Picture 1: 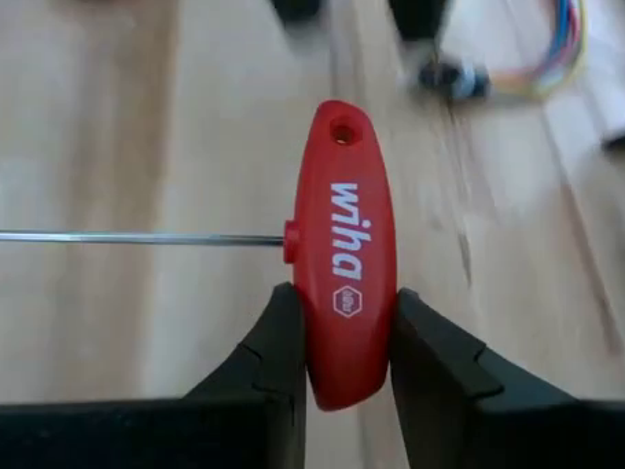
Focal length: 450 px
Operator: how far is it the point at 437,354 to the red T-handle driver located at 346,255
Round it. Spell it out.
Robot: three centimetres
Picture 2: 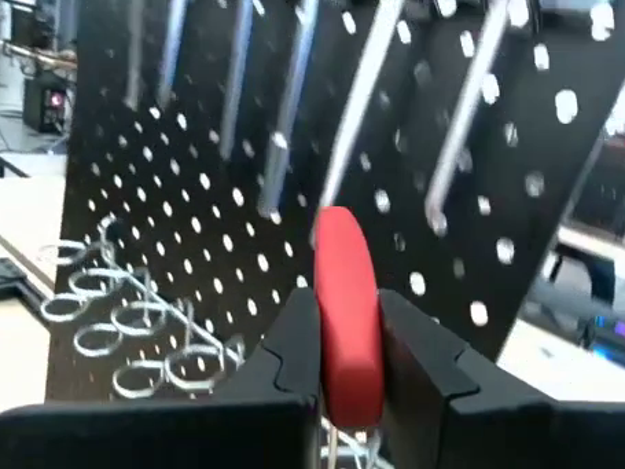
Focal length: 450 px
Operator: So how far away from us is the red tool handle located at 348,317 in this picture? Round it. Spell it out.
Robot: nine centimetres
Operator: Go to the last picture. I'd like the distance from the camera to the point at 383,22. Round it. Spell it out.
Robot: fifteen centimetres
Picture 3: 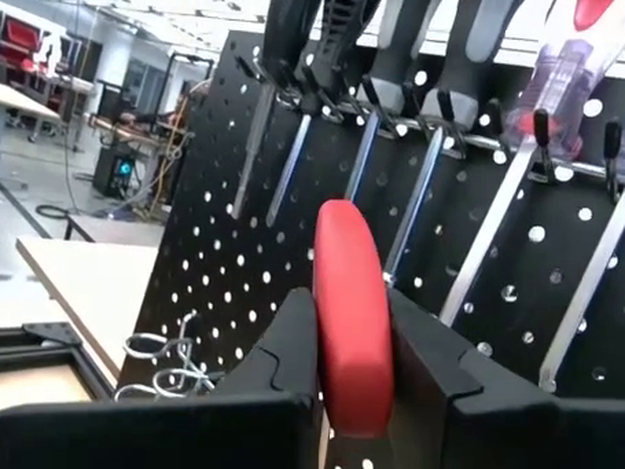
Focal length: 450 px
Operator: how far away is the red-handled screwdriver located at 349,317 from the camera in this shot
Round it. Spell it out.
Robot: eight centimetres
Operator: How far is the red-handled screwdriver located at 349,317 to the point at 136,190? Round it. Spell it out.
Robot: four hundred ninety-seven centimetres
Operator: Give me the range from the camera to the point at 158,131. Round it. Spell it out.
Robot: four hundred thirty-eight centimetres
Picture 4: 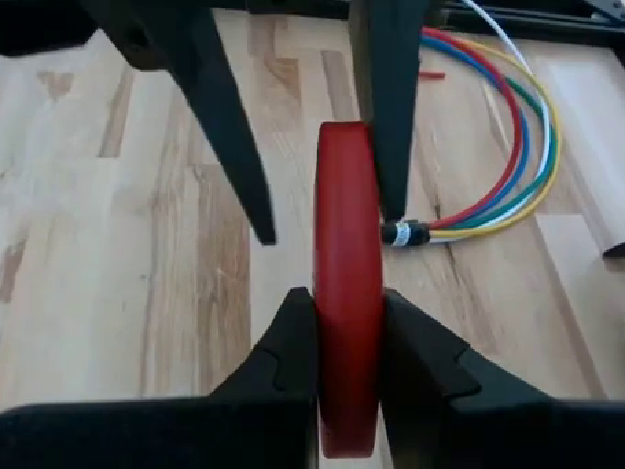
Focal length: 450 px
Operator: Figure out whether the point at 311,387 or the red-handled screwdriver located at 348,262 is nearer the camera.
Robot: the point at 311,387
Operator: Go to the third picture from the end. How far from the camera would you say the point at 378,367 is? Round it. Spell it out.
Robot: eight centimetres
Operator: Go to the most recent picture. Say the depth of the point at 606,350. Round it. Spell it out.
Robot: twenty-nine centimetres
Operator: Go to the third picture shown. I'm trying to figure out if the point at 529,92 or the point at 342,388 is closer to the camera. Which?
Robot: the point at 342,388
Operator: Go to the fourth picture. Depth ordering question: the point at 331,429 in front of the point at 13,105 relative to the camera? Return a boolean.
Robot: true
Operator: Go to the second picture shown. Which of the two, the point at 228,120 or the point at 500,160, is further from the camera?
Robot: the point at 228,120
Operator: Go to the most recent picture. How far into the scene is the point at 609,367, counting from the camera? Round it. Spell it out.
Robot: twenty-nine centimetres
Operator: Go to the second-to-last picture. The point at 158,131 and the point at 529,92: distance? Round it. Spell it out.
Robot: four hundred sixty-one centimetres
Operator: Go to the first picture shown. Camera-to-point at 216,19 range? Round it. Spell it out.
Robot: nineteen centimetres
